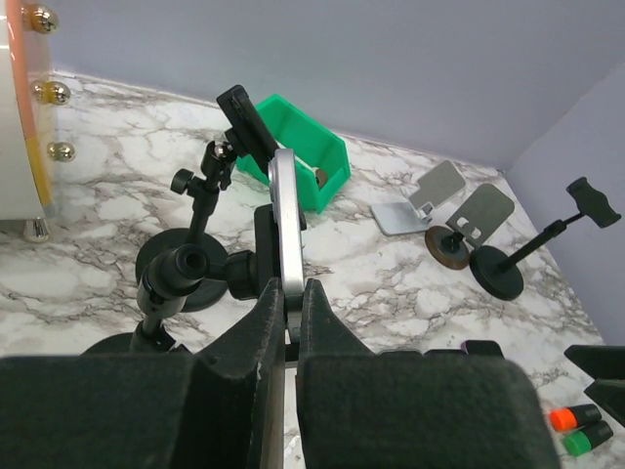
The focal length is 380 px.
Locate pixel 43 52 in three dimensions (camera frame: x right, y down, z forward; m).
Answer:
(-0.255, -0.175, 0.355)

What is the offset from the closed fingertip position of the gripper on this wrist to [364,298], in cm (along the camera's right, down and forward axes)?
(7.8, 6.7, 40.5)

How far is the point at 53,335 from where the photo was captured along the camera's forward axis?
373mm

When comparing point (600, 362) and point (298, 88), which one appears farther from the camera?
point (298, 88)

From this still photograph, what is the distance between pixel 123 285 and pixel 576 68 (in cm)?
90.4

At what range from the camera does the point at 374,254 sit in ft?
2.02

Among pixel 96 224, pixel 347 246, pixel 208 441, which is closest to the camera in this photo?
pixel 208 441

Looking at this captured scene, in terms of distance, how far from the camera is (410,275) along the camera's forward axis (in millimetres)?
619

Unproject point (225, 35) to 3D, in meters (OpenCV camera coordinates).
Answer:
(-0.142, -0.320, 0.597)

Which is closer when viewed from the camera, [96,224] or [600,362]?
[600,362]

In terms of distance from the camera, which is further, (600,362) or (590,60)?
(590,60)

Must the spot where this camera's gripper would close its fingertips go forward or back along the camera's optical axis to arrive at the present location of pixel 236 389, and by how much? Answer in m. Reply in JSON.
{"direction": "back", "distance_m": 0.104}

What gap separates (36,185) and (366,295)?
0.41 m

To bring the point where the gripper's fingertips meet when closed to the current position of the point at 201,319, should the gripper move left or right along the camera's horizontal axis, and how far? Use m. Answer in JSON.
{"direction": "left", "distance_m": 0.125}

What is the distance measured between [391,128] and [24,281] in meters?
0.68

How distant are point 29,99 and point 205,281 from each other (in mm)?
244

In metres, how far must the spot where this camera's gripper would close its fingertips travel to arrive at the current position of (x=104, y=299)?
0.35

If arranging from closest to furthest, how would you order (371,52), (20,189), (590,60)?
(20,189) → (371,52) → (590,60)

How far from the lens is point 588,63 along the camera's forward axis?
75.7cm

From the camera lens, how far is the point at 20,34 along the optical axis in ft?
0.91

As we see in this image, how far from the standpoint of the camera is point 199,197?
0.36 meters

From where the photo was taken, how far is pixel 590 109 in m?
0.81

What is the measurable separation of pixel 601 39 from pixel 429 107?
33.2 cm

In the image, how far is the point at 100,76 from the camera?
2.009 feet

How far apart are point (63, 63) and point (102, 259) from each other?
14.29 inches

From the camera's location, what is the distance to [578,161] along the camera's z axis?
826mm

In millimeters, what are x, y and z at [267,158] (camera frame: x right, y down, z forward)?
(-38, -63, 301)
